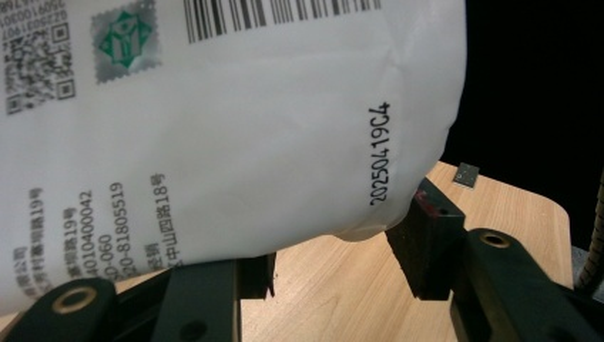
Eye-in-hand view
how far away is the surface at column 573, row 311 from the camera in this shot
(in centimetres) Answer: 5.1 centimeters
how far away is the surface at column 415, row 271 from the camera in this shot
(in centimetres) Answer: 7.9 centimeters
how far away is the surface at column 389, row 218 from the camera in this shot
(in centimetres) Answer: 7.1 centimeters
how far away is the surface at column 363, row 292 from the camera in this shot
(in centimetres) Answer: 20.8 centimeters
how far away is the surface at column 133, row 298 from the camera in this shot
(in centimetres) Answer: 6.1 centimeters
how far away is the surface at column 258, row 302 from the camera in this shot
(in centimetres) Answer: 19.8 centimeters
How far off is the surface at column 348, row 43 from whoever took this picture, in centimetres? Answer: 5.4 centimeters
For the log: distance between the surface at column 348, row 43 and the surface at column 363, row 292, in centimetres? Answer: 18.9 centimeters
